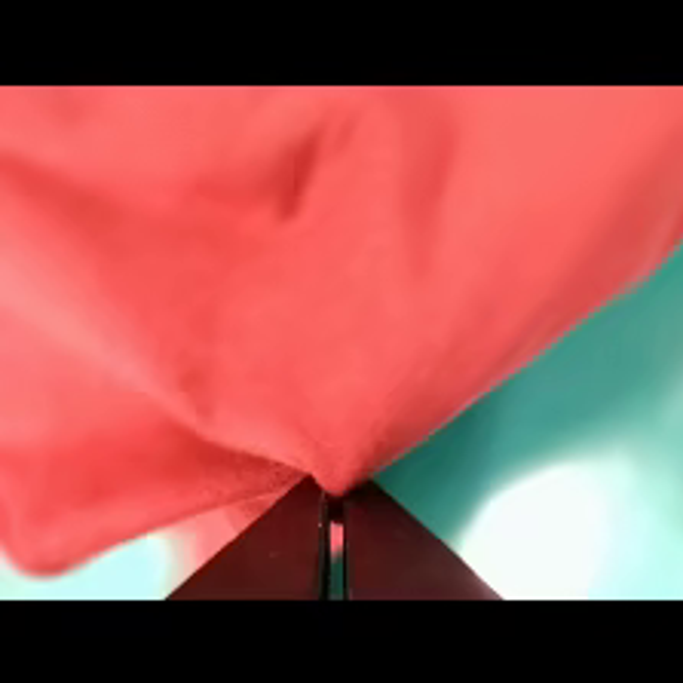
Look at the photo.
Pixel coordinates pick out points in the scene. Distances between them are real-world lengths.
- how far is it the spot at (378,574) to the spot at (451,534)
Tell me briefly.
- Around 18.8cm, point to point.
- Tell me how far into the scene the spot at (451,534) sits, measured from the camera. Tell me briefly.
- 28.8cm.
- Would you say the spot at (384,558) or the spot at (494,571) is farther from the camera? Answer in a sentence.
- My answer is the spot at (494,571).
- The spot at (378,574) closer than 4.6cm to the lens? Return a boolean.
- False
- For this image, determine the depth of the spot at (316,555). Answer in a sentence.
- It's about 11.8cm away.
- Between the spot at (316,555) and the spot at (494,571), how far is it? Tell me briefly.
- Around 18.4cm, point to point.
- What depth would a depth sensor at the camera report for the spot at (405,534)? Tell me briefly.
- Around 12.4cm.
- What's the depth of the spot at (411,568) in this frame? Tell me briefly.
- Roughly 11.1cm.
